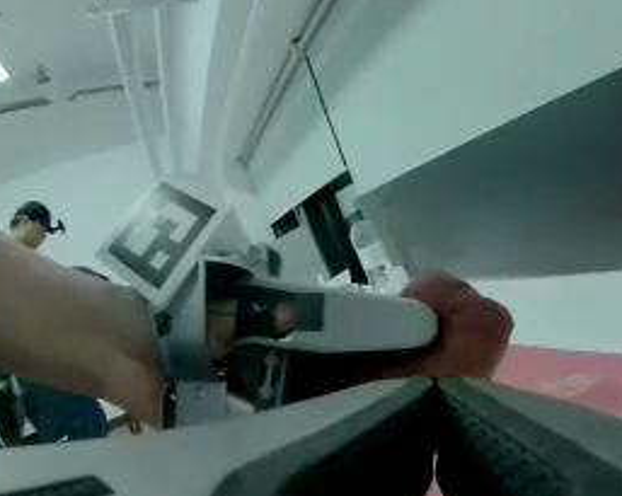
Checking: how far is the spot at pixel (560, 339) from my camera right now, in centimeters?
32.9
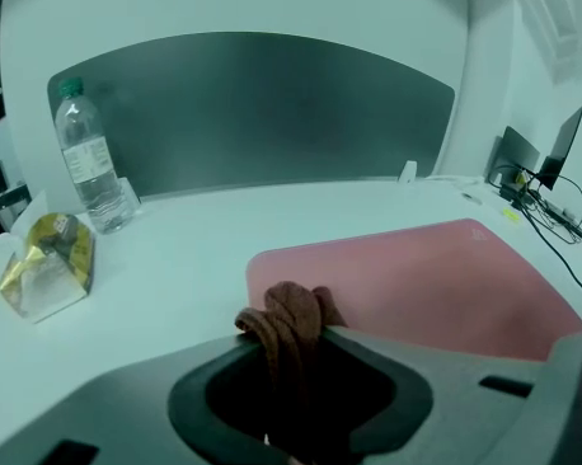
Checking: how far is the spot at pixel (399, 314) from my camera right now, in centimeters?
15.0
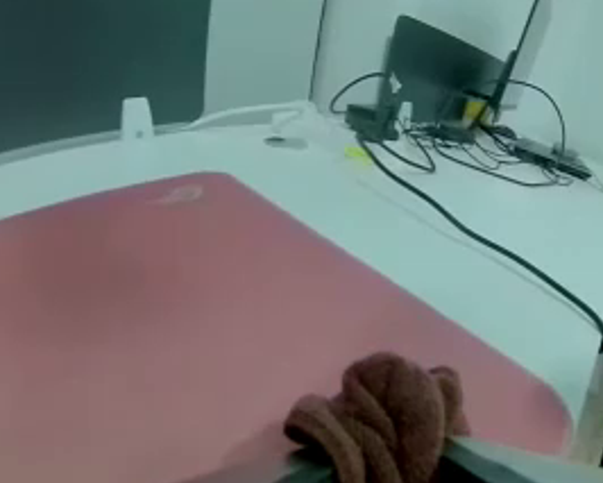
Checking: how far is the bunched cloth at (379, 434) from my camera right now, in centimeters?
8.5
